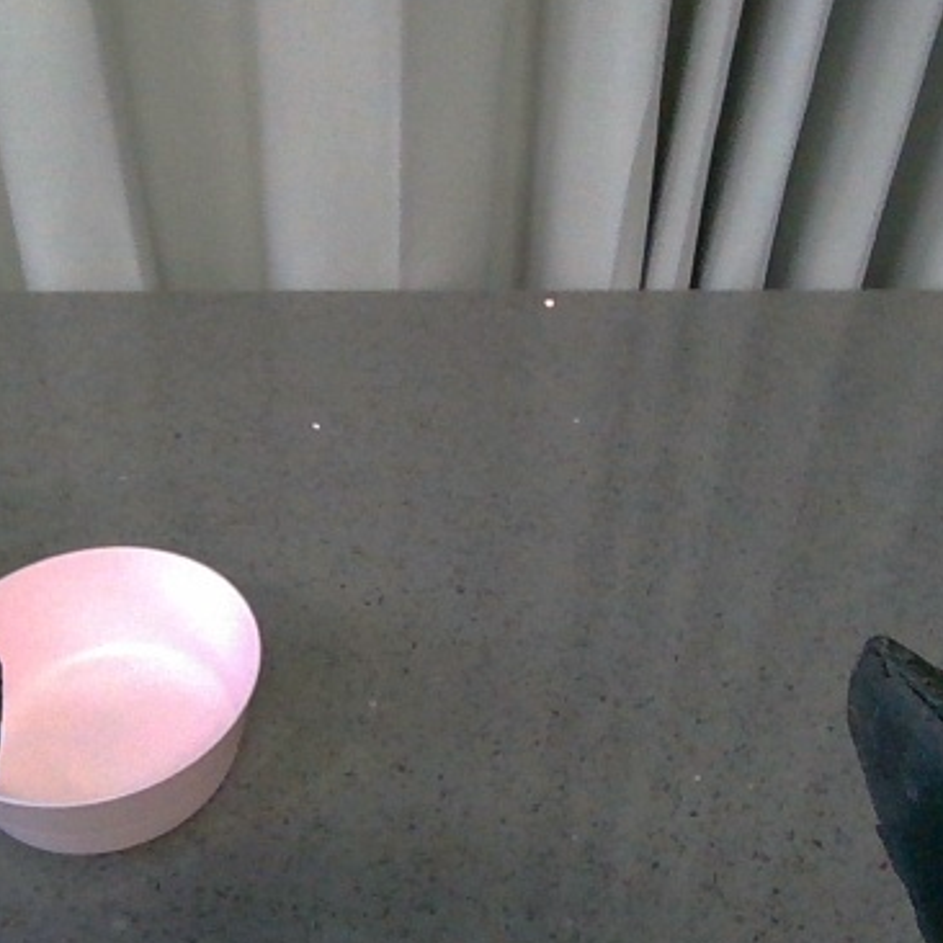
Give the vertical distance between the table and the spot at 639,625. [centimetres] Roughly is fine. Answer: ~0cm
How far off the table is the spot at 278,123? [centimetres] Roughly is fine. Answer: ~12cm
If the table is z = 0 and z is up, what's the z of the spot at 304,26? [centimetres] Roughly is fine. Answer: ~18cm
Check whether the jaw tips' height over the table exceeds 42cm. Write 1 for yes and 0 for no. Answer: 0
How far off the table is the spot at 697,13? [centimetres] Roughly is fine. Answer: ~19cm
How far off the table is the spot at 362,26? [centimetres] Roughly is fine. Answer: ~18cm
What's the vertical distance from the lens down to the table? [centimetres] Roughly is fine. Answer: ~31cm
